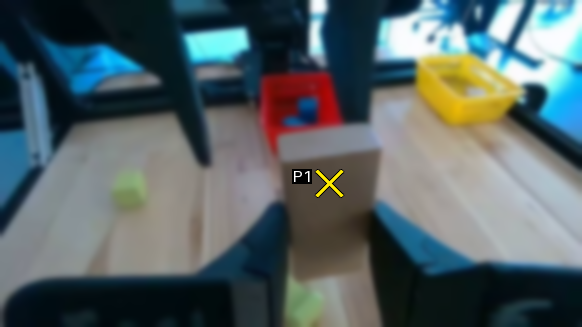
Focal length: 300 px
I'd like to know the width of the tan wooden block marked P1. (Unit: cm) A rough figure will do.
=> 3
